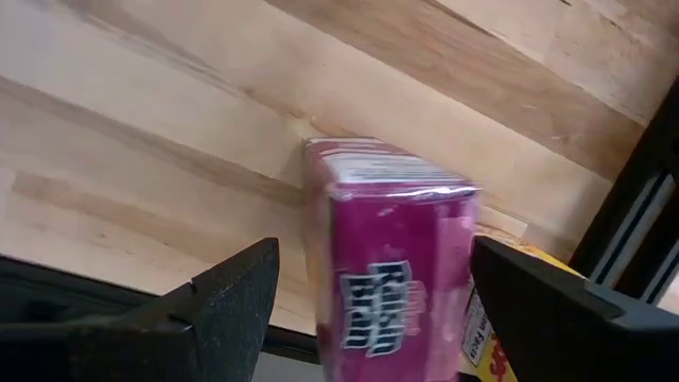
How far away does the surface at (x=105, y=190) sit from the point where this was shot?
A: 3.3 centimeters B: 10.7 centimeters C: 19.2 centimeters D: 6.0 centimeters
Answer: C
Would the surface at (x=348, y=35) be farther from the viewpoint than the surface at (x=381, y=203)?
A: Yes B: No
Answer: A
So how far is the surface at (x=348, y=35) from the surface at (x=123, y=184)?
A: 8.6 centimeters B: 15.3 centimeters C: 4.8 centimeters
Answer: B
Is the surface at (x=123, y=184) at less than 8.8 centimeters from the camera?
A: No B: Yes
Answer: A
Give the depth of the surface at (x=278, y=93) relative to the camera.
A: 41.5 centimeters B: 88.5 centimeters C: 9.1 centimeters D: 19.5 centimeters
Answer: D
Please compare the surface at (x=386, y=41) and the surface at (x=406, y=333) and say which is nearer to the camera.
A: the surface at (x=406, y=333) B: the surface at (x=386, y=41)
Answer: A
